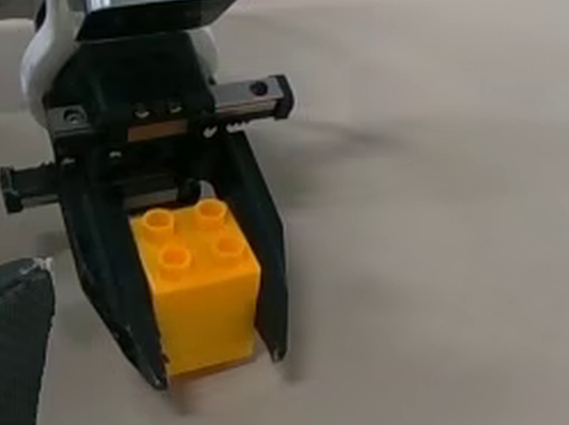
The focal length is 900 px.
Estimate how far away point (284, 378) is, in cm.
26.7
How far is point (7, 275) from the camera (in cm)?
9.2
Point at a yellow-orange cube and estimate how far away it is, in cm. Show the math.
Pixel: (204, 273)
Edges: (186, 208), (224, 363)
Span in the image = sqrt((224 - 186)**2 + (363 - 208)**2) = 160 px
Real span ~ 4.8 cm
Distance = focal length * real span / span in the image = 900 * 4.8 / 160 = 27.0 cm
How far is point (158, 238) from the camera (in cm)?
25.7
